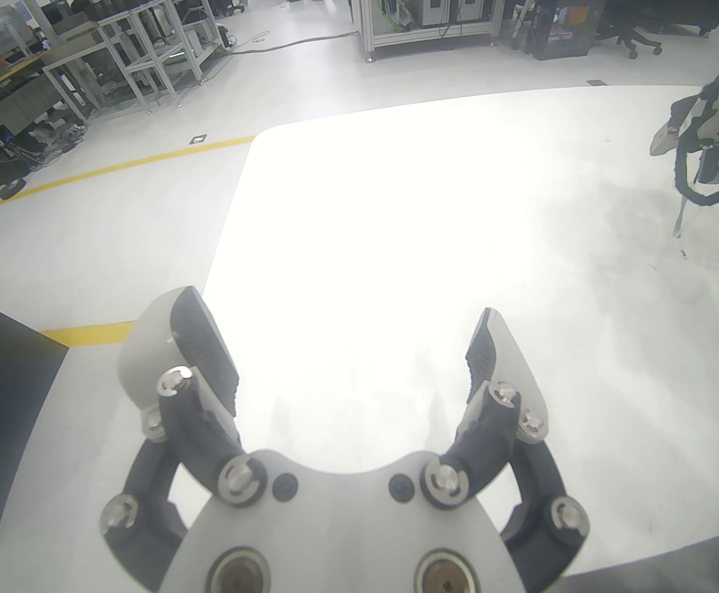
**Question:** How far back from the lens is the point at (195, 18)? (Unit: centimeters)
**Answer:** 306 centimeters

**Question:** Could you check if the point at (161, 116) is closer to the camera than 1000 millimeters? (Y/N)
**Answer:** N

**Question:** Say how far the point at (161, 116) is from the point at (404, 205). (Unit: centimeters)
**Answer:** 337 centimeters

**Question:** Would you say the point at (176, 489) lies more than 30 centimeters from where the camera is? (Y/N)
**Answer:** N

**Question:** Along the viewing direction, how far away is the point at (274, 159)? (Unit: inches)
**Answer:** 16 inches

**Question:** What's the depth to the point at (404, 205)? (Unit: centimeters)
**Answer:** 32 centimeters

